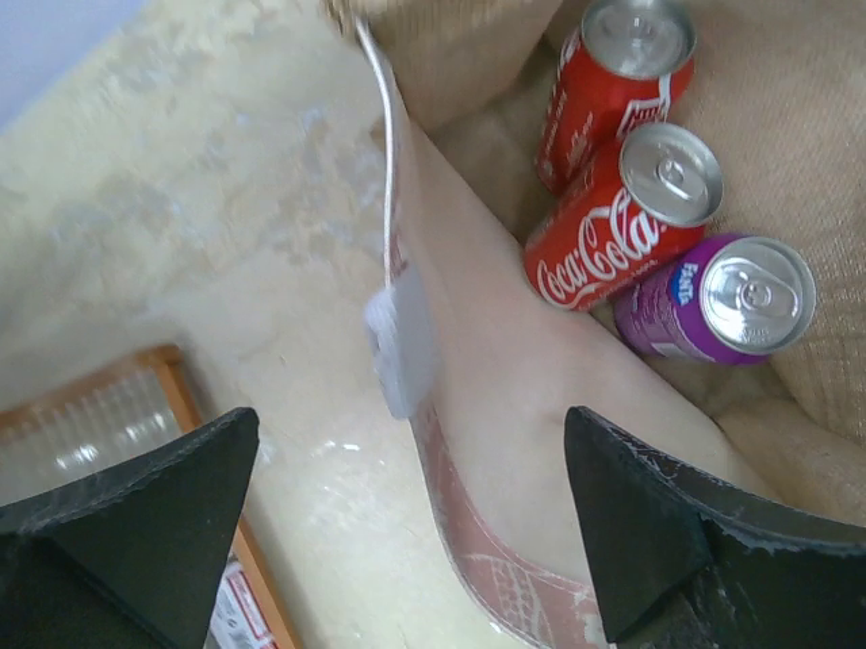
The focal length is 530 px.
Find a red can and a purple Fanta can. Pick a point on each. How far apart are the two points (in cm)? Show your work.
Red can: at (627, 64), depth ≈ 24.3 cm
Purple Fanta can: at (735, 300), depth ≈ 24.3 cm
Difference in the image plane ≈ 12.1 cm
Depth difference = 24.3 - 24.3 = 0.0 cm
Straight-line distance = √(difference in the image plane² + depth difference²) = √(12.1² + 0.0²) = 12.1 cm
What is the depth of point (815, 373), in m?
0.294
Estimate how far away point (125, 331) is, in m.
0.352
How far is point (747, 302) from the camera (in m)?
0.243
